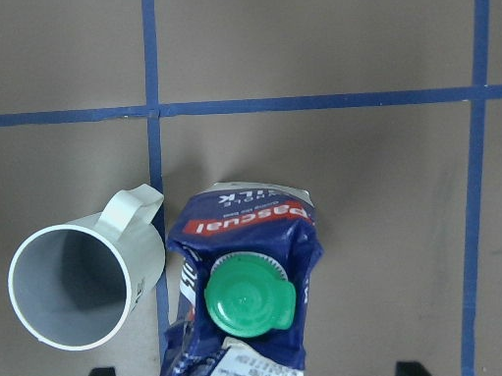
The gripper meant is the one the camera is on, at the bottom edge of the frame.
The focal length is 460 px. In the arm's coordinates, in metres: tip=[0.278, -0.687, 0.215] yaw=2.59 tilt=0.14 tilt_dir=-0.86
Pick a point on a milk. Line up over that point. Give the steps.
Milk: pixel (241, 298)
Where the gripper would land: (256, 351)
Offset right in the picture ~ -0.005 m
Offset up in the picture ~ 0.024 m
Picture right, in the arm's axes = (cos(yaw), sin(yaw)) = (cos(2.59), sin(2.59)) = (-0.852, 0.524)
Picture up, in the arm's axes = (-sin(yaw), cos(yaw)) = (-0.524, -0.852)
Move = offset right * picture right + offset up * picture up = -0.005 * (-0.852, 0.524) + 0.024 * (-0.524, -0.852) = (-0.008, -0.023) m
Goal = tip + move = (0.278, -0.687) + (-0.008, -0.023) = (0.270, -0.710) m
Length of the move = sqrt((-0.008)**2 + (-0.023)**2) = 0.024 m
Lined up to begin with (within 0.02 m)? 0.024 >= 0.02, so no
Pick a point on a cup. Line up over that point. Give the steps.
Cup: pixel (74, 285)
Where the gripper would land: (256, 351)
Offset right in the picture ~ -0.153 m
Offset up in the picture ~ -0.012 m, ignoring height (the point only appears above the landing spot because of the viewpoint)
Picture right, in the arm's axes = (cos(yaw), sin(yaw)) = (cos(2.59), sin(2.59)) = (-0.852, 0.524)
Picture up, in the arm's axes = (-sin(yaw), cos(yaw)) = (-0.524, -0.852)
Move = offset right * picture right + offset up * picture up = -0.153 * (-0.852, 0.524) + (-0.012) * (-0.524, -0.852) = (0.137, -0.070) m
Goal = tip + move = (0.278, -0.687) + (0.137, -0.070) = (0.415, -0.757) m
Length of the move = sqrt(0.137**2 + (-0.070)**2) = 0.154 m
Lined up to begin with (within 0.02 m)? 0.154 >= 0.02, so no
